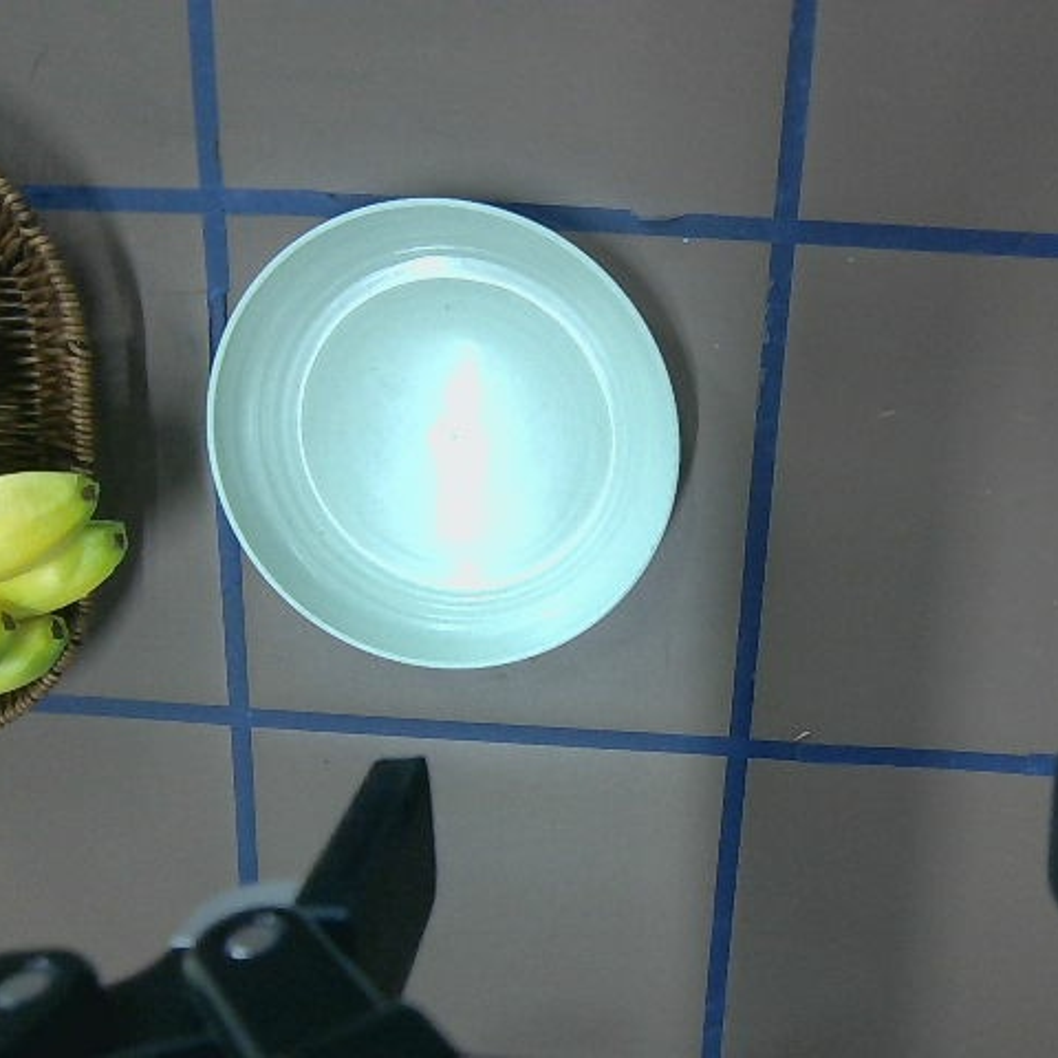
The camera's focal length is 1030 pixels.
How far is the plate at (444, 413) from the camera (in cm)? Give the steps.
True size ≈ 19.7 cm
Opposite edges: (208, 433), (677, 433)
Size in the image = 677 - 208 = 469 px
Depth = focal length · true size / size in the image = 1030 · 19.7 / 469 = 43.3 cm
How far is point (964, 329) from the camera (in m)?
0.44
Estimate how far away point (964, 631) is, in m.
0.47
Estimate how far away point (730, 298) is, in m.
0.44
